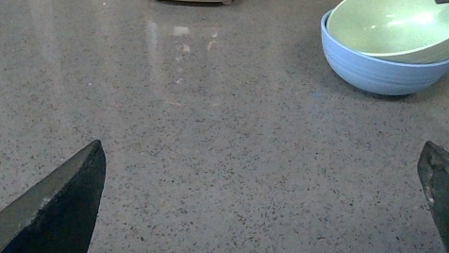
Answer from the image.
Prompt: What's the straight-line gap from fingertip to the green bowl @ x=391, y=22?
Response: 387 millimeters

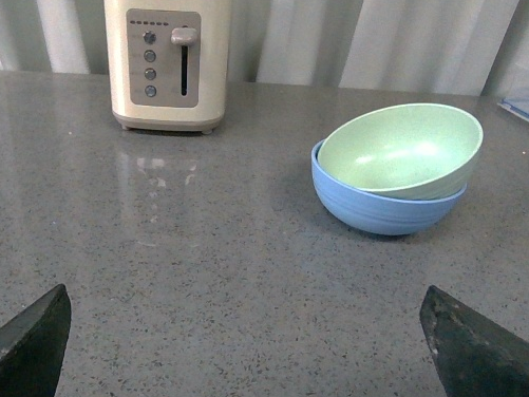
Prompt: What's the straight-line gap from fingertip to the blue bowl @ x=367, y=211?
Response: 278 millimeters

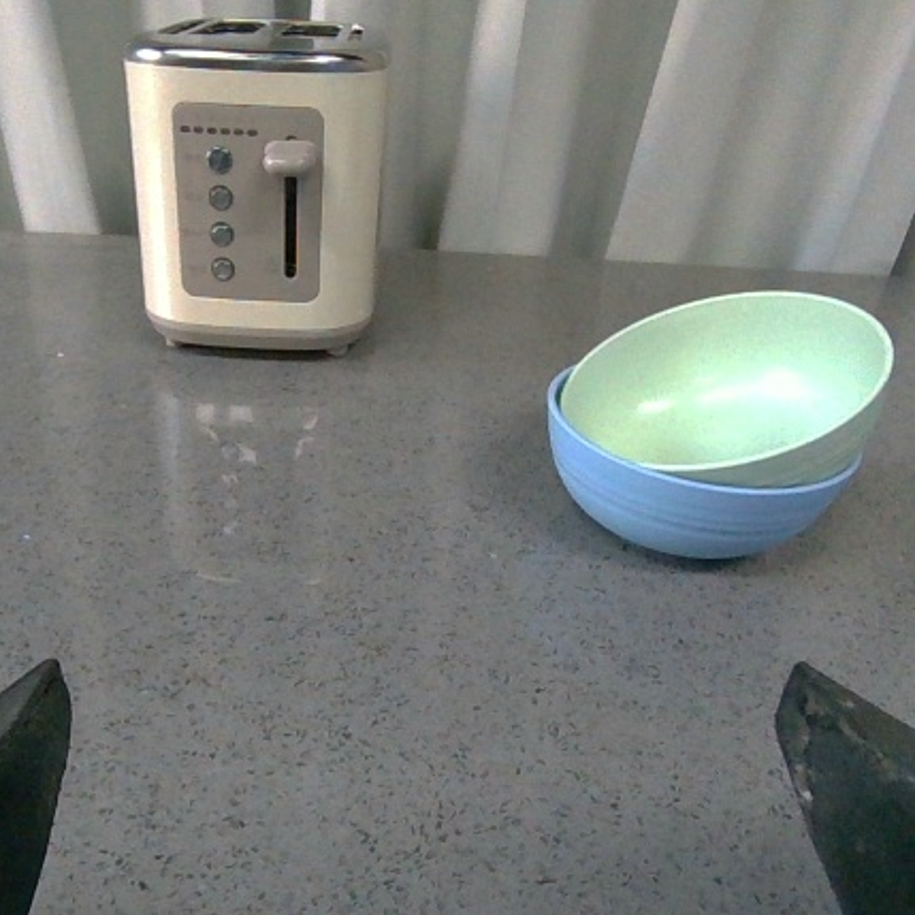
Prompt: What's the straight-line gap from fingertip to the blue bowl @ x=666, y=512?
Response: 276 millimeters

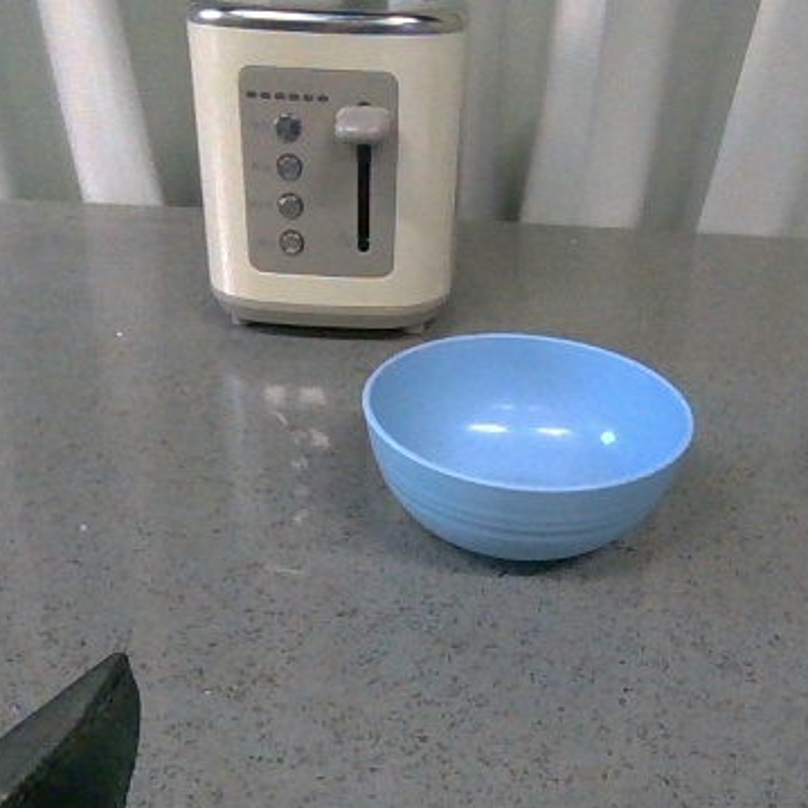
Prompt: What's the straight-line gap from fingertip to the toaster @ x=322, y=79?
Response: 441 millimeters

